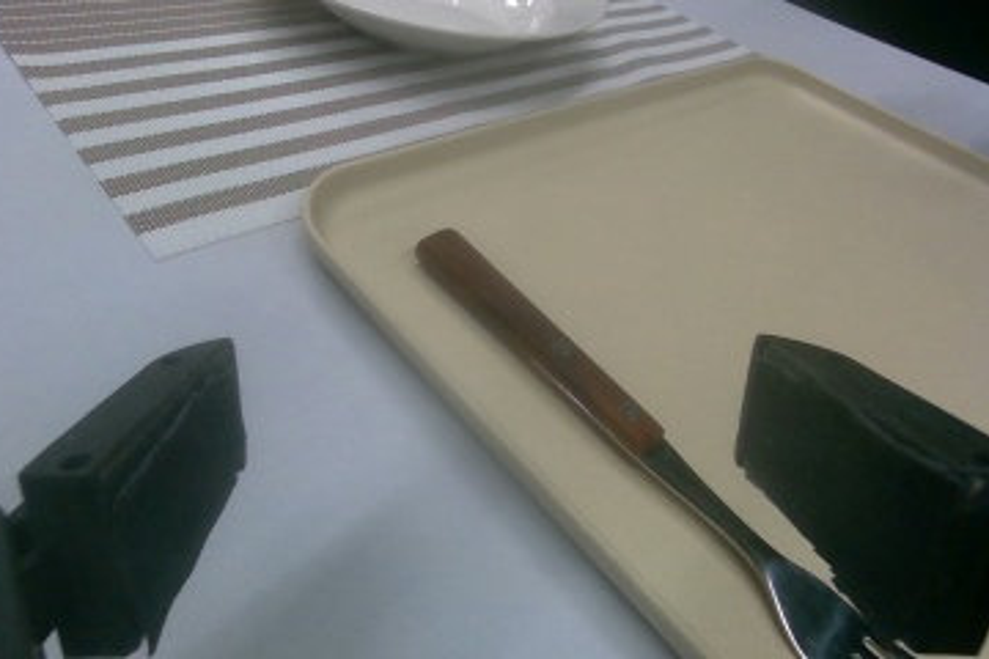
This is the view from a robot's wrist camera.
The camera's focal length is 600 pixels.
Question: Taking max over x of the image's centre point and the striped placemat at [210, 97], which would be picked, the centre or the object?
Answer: the centre

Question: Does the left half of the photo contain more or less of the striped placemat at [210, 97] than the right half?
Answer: more

